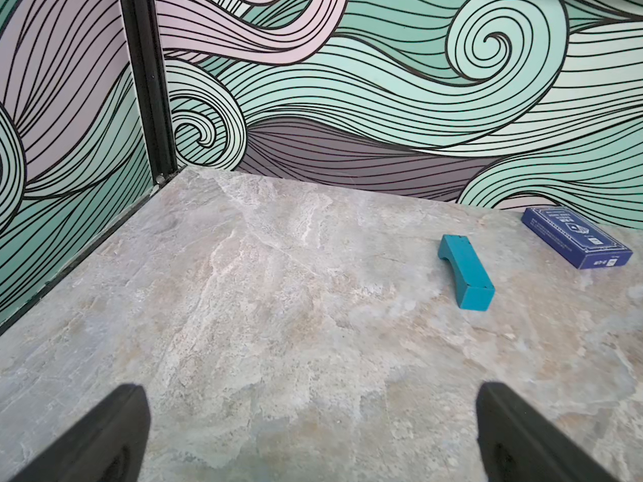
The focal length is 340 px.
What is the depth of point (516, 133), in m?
0.450
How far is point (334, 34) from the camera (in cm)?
43.0
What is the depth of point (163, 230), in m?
0.379
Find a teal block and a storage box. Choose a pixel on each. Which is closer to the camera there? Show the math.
Teal block: pixel (474, 287), depth ≈ 29.4 cm
Storage box: pixel (589, 249), depth ≈ 35.8 cm
Depths: 29.4 < 35.8
Closer: teal block
